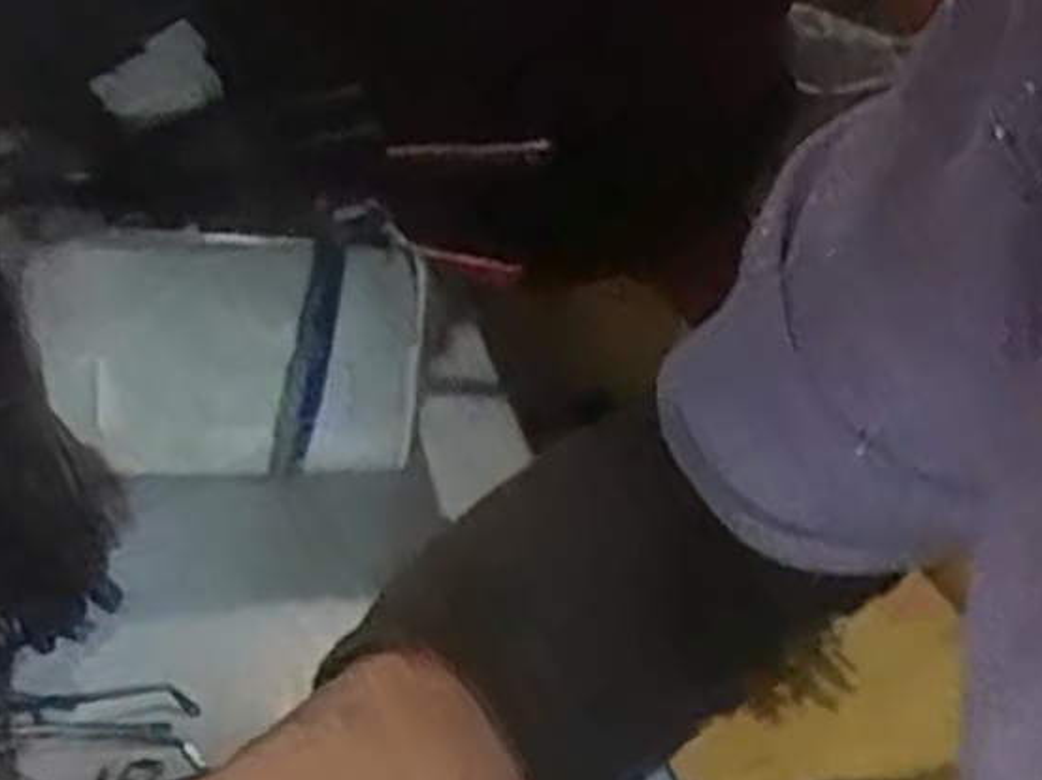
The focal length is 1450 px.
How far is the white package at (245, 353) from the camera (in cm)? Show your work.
Endpoints: (32, 343), (423, 343)
Actual size ≈ 12.3 cm
Size in the image = 423 - 32 = 391 px
Depth = focal length * actual size / size in the image = 1450 * 12.3 / 391 = 45.6 cm
